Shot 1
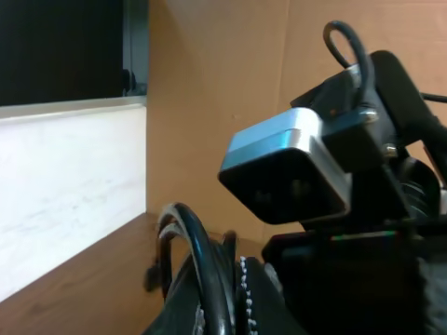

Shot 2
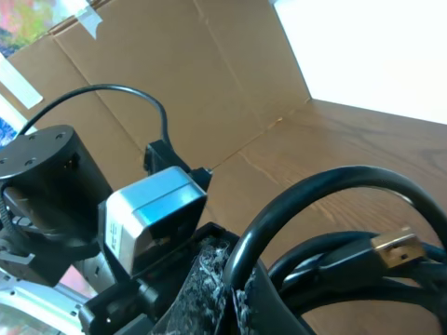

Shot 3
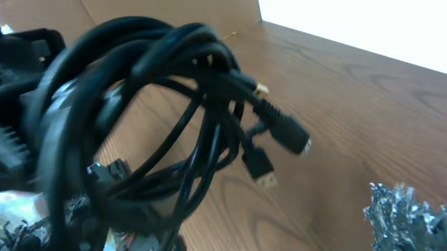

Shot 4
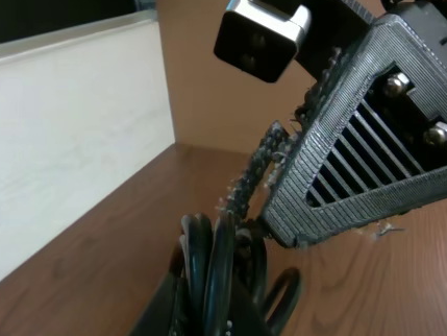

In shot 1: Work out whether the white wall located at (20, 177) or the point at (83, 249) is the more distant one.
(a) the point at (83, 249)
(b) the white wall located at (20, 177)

a

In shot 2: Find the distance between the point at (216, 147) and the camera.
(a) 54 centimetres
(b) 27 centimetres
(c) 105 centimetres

c

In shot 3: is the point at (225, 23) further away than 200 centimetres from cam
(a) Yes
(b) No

b

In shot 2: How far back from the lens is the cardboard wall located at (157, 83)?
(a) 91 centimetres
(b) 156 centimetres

a

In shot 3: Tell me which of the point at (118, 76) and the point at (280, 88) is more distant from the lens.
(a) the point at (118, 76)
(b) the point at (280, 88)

b

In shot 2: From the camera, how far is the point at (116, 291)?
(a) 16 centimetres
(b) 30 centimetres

a

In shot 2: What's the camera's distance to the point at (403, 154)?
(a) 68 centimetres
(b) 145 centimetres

a

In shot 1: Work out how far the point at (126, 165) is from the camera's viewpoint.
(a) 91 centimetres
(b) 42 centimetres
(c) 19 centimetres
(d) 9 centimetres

a

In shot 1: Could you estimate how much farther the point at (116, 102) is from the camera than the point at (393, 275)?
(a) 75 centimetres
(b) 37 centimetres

a

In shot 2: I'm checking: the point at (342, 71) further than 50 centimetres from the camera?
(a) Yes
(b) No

a

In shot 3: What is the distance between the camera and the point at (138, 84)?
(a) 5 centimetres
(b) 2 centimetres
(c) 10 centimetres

c

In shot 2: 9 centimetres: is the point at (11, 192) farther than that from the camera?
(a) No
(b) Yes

b

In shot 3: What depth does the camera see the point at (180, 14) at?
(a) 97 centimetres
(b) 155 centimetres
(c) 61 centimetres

a

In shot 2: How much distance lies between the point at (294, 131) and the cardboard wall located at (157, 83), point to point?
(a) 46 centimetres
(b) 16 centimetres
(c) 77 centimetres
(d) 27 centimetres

a

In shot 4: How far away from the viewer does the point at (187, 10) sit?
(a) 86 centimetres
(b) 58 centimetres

a

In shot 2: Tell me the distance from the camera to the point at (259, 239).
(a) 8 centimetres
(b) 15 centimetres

a

